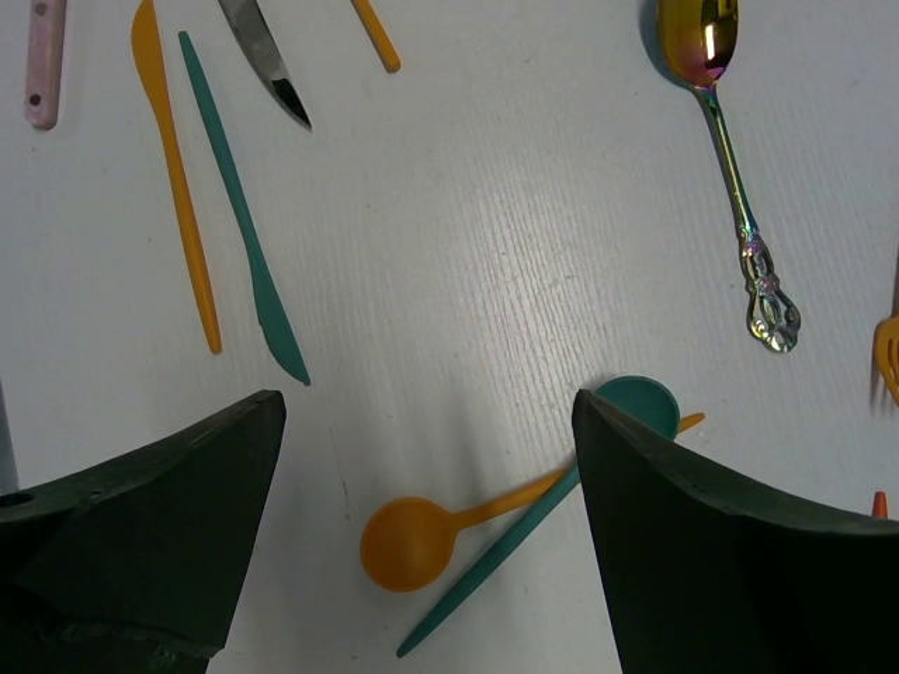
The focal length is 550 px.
Measured left/right from the fingertips, the rainbow-tinted metal spoon sits 124 mm right.
Horizontally, the teal knife near (270, 309) is offset from the gripper to the left.
The image puts the rainbow-tinted metal spoon at a depth of 262 mm.
Along the gripper's pointing direction, the teal knife near (270, 309) lies ahead of the fingertips by 104 mm.
